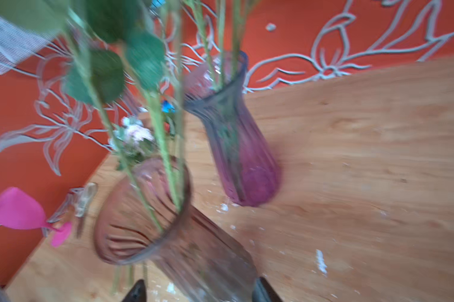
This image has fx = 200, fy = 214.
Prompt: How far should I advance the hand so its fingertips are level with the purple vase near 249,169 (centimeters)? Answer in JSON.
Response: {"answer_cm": 22.8}

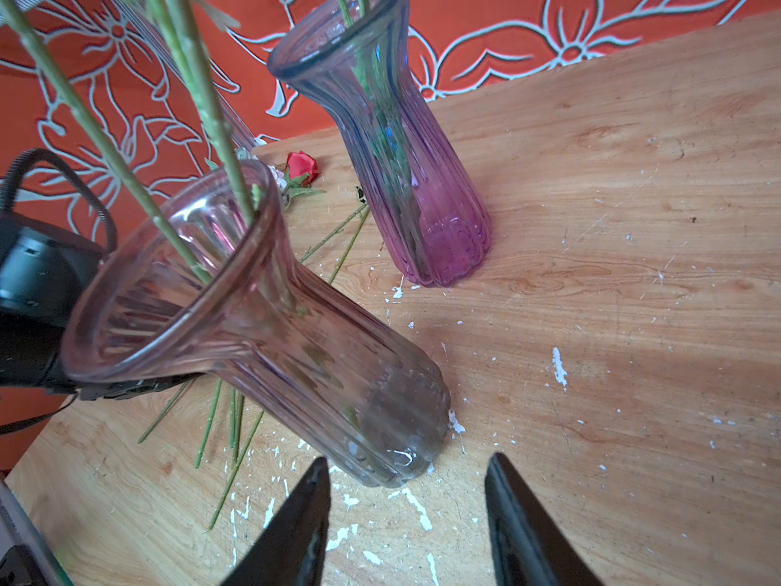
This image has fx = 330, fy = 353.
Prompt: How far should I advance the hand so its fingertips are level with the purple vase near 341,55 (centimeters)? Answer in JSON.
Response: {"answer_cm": 15.1}

